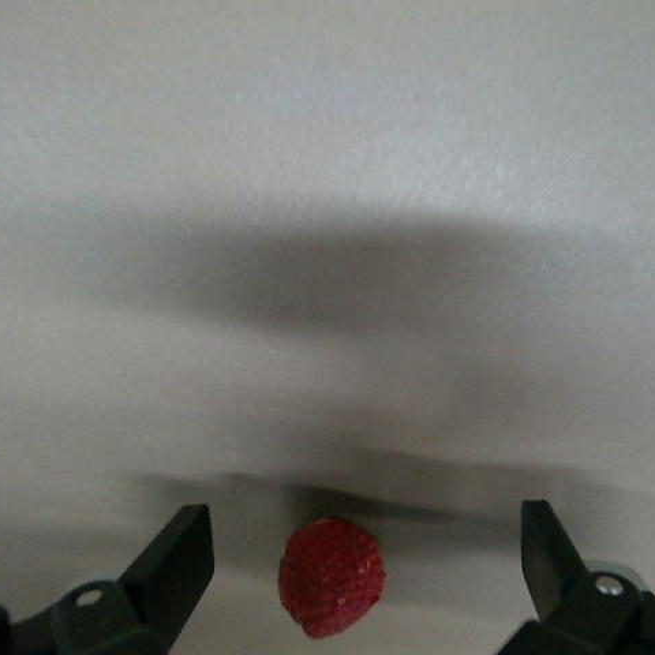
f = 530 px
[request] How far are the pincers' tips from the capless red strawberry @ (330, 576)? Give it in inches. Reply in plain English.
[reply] Straight-line range from the fingertips to the capless red strawberry @ (330, 576): 0.8 in.
